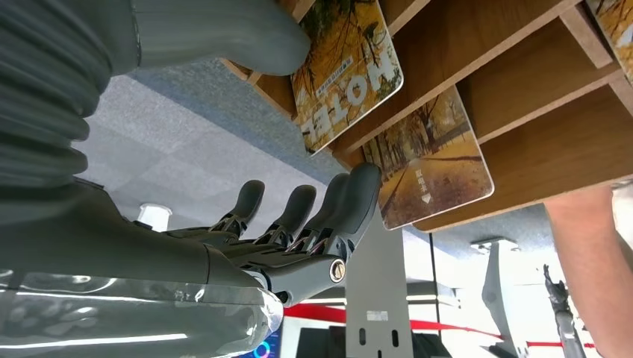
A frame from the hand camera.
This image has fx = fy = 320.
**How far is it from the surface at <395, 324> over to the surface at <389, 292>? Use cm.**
Around 7.6 cm.

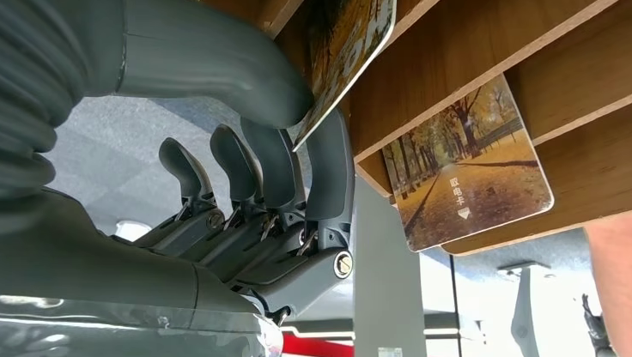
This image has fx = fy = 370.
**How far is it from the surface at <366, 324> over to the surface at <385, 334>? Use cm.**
Around 4.6 cm.

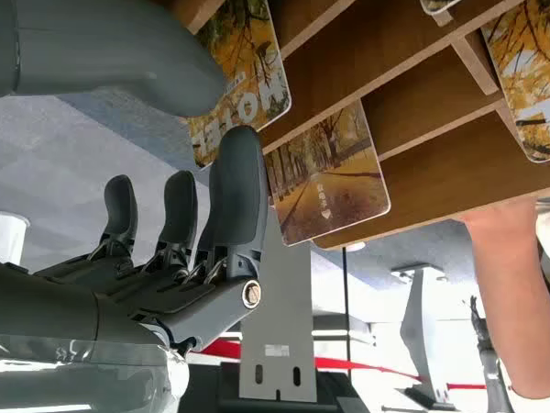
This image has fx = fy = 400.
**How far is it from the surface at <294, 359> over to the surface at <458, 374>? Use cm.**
Around 208.2 cm.

